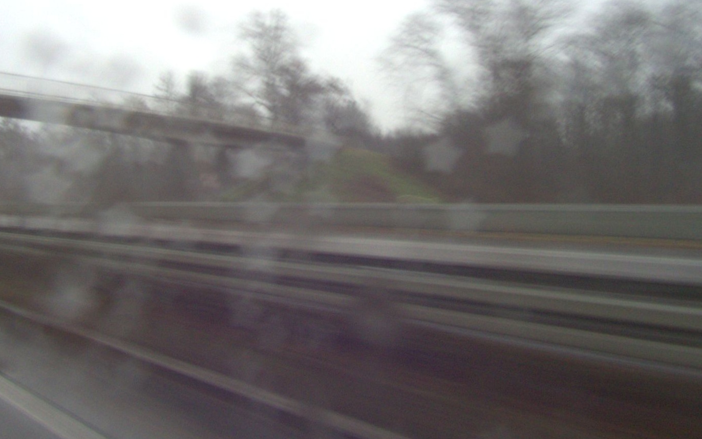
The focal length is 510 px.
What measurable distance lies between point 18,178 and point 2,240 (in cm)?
128

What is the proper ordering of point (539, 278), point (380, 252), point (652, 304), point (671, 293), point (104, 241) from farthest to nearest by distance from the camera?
1. point (104, 241)
2. point (380, 252)
3. point (539, 278)
4. point (671, 293)
5. point (652, 304)

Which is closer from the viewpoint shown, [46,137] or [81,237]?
[46,137]

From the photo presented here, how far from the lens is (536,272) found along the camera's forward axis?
13.0ft

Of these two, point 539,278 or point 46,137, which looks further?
point 539,278

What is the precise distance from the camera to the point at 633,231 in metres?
3.17

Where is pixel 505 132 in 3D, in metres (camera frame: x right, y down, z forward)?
(12.25, -6.87, 42.68)

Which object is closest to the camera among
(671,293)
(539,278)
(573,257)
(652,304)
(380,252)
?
(652,304)

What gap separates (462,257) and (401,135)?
131 ft

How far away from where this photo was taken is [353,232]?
430 centimetres

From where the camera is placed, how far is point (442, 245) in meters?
3.98

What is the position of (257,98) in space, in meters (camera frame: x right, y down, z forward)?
(-11.82, -14.97, 63.16)

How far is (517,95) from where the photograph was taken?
4080 cm

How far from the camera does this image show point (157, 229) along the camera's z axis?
6.26 m

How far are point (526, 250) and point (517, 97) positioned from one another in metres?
40.0

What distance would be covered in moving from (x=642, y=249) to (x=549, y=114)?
44929 millimetres

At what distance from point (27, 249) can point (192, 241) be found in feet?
11.5

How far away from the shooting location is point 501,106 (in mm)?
37461

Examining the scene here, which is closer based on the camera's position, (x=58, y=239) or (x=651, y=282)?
(x=651, y=282)

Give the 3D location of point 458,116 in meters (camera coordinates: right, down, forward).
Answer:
(9.82, -9.29, 48.40)

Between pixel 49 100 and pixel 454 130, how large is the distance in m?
38.5

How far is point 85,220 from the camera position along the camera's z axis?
6.95m

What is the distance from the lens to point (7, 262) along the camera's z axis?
9934 millimetres
